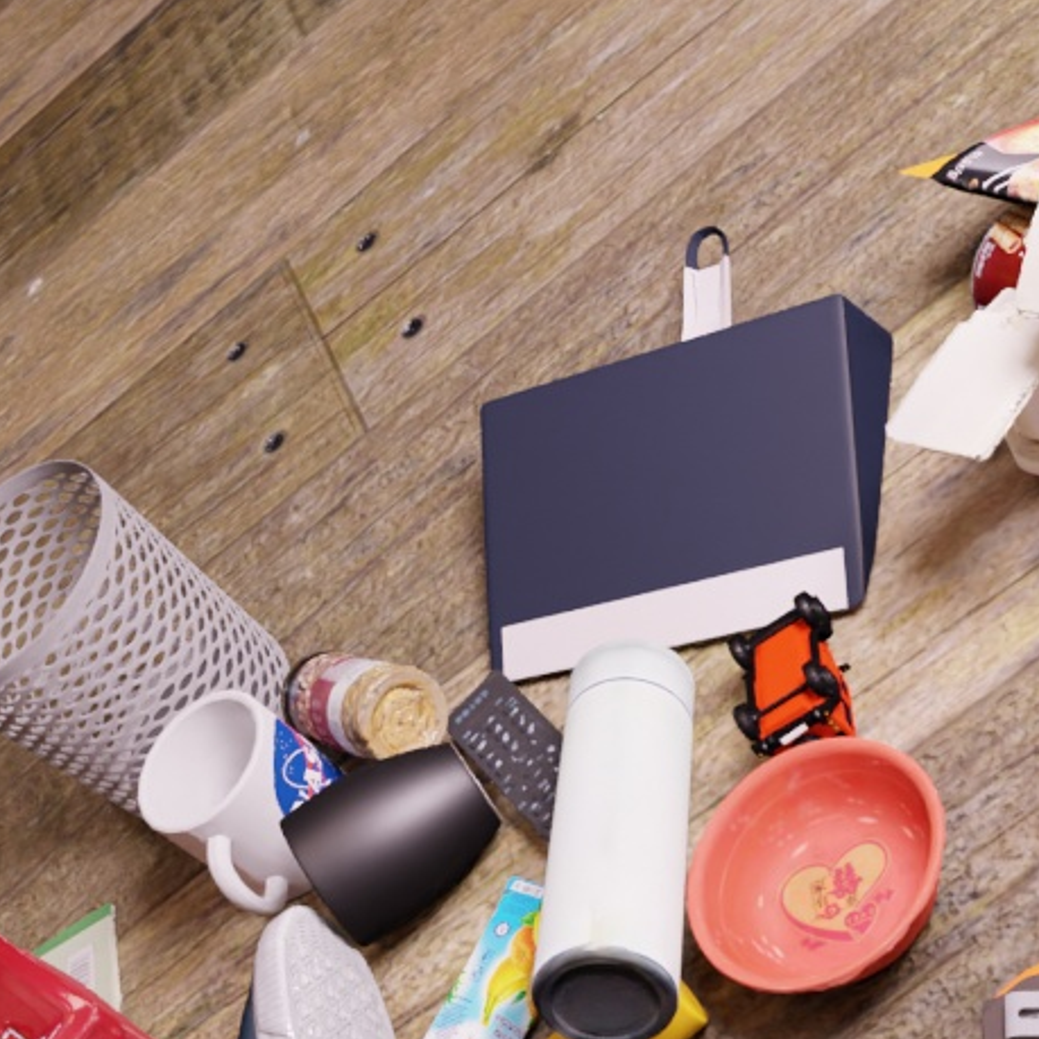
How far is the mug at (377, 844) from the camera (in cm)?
112.7
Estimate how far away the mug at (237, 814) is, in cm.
117.9
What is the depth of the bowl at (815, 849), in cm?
95.6
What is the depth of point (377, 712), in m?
1.155
